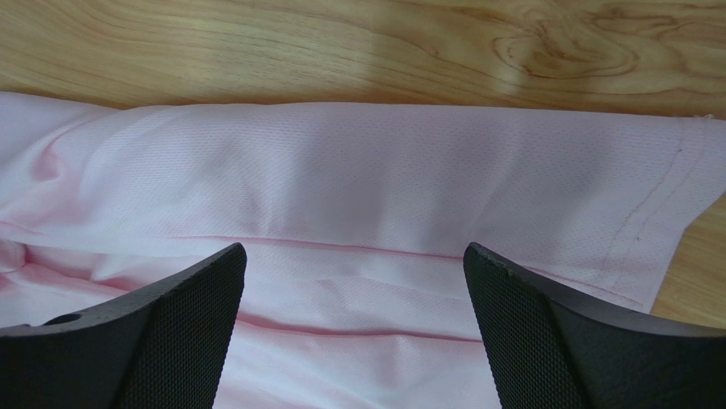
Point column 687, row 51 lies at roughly 11.5 cm from the camera.
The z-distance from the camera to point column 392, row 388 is 21.7 cm.
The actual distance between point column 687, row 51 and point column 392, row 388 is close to 20.6 cm.
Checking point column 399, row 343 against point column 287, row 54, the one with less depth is point column 287, row 54.
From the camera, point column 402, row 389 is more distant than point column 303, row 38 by 7.5 cm.
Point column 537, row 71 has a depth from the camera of 12.8 cm.
